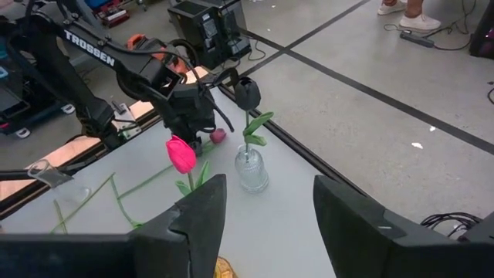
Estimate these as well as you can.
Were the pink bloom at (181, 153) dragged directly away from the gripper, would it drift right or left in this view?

Left.

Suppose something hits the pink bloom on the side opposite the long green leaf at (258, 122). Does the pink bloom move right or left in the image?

Right.

